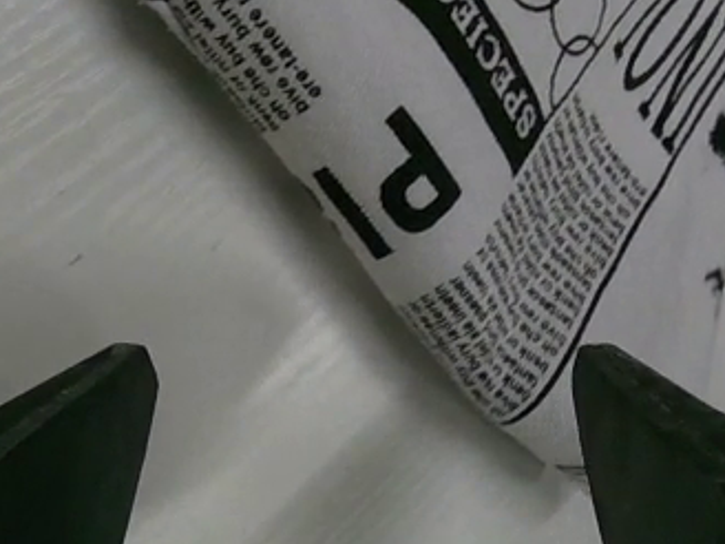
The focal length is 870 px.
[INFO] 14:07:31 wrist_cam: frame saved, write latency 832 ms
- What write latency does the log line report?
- 832 ms
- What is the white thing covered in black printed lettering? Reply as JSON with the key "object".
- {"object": "printed fabric item"}
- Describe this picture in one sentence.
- A white item with black printed text and line drawings lies on a pale, shiny surface, with two dark gripper fingers showing at the lower left and lower right.
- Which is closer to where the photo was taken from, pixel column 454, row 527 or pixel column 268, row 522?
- pixel column 268, row 522
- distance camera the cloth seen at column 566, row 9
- 16.8 centimeters
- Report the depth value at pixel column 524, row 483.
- 21.3 centimeters
